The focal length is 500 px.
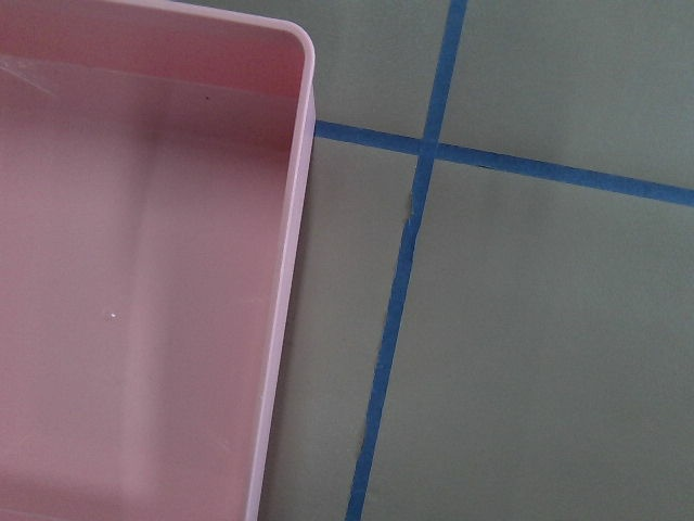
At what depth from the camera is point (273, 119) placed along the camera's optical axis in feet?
1.02

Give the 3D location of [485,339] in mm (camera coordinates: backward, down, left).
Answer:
(-323, 52, -88)

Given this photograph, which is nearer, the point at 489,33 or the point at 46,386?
the point at 489,33

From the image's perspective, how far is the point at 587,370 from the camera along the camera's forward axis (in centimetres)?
32.2

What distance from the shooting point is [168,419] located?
1.094 feet

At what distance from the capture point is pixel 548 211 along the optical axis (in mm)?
314

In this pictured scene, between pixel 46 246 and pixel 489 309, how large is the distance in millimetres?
290

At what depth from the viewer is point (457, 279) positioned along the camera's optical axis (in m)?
0.32

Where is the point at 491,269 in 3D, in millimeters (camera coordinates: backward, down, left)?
(-319, 7, -91)

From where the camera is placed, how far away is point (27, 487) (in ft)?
1.12

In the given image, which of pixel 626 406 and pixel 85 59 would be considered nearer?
pixel 85 59

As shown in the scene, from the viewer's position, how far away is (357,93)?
1.022ft

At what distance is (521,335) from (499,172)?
105 mm

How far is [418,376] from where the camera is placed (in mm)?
327

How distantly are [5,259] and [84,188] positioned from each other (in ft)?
0.23

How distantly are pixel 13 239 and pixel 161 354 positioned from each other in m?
0.12

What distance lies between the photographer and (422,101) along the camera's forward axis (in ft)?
1.02

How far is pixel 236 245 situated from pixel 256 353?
0.07m

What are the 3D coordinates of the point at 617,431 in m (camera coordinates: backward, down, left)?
(-0.325, 0.112, -0.175)

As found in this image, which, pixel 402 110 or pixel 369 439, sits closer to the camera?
pixel 402 110

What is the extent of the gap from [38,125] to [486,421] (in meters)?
0.34
